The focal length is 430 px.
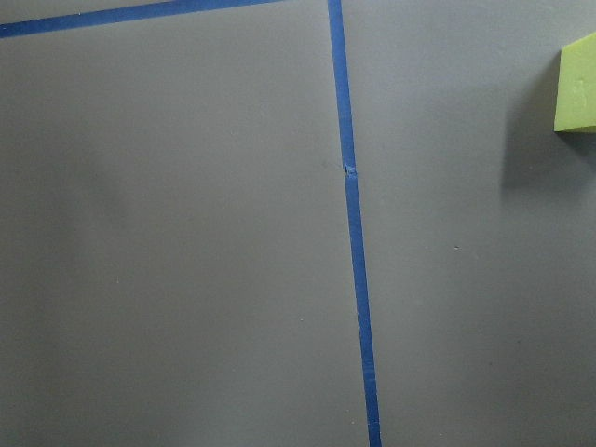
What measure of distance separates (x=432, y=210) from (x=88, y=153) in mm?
271

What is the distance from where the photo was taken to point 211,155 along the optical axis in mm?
334

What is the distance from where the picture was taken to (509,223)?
0.336 metres

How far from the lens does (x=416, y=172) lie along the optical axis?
333mm

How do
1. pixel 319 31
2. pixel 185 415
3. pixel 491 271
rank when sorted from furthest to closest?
pixel 185 415, pixel 491 271, pixel 319 31

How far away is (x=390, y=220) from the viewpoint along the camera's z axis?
1.110 feet

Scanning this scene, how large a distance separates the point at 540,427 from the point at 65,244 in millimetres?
419

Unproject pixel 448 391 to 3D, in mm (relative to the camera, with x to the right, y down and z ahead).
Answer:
(124, 137, 357)

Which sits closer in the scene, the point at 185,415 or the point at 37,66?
the point at 37,66

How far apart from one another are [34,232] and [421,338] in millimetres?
322

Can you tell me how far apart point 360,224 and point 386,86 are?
106mm

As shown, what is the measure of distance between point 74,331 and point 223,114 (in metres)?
0.216

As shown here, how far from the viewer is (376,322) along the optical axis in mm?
350

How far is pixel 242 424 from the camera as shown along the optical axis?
36.5 centimetres

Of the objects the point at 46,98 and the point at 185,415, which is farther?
the point at 185,415

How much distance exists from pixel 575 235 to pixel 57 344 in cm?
42.7

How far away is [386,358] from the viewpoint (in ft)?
1.164

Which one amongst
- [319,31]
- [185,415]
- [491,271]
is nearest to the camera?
[319,31]

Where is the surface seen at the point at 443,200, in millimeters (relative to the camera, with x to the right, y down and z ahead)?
(112, -20, 335)

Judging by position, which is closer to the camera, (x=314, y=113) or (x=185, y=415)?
(x=314, y=113)

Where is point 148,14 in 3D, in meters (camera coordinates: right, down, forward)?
(-0.111, -0.157, 0.320)

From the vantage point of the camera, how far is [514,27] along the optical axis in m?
0.316

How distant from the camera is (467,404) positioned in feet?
1.177
